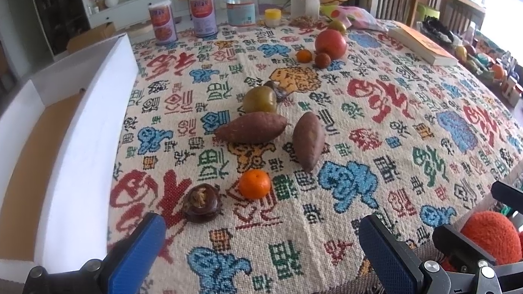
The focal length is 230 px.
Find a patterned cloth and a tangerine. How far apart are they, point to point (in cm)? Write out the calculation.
Patterned cloth: pixel (419, 142), depth ≈ 29.5 cm
Tangerine: pixel (254, 182), depth ≈ 23.9 cm
Difference across the image ≈ 25.3 cm
Depth difference = 29.5 - 23.9 = 5.6 cm
Straight-line distance = √(difference across the image² + depth difference²) = √(25.3² + 5.6²) = 25.9 cm
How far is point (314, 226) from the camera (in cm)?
22.5
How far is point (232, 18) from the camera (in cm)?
55.6
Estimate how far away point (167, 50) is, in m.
0.533
